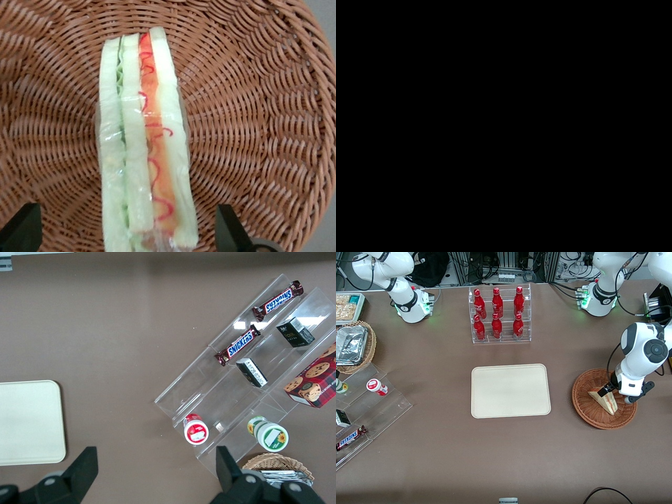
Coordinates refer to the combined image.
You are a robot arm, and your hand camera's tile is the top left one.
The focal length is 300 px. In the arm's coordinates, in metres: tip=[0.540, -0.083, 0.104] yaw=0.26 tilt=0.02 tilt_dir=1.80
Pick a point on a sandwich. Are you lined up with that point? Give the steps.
Sandwich: pixel (143, 156)
Going straight down, the gripper lands at: (130, 208)
Offset right in the picture ≈ 0.008 m
Offset up in the picture ≈ 0.031 m
Picture right, in the arm's axes = (cos(yaw), sin(yaw)) = (cos(0.26), sin(0.26)) = (0.966, 0.257)
Picture up, in the arm's axes = (-sin(yaw), cos(yaw)) = (-0.257, 0.966)
Move = offset right × picture right + offset up × picture up = 0.008 × (0.966, 0.257) + 0.031 × (-0.257, 0.966) = (0.000, 0.032) m
Target = tip + move = (0.540, -0.083) + (0.000, 0.032) = (0.540, -0.051) m
Distance to move = √(0.000² + 0.032²) = 0.032 m
Lined up (within 0.02 m)? 0.032 ≥ 0.02, so no
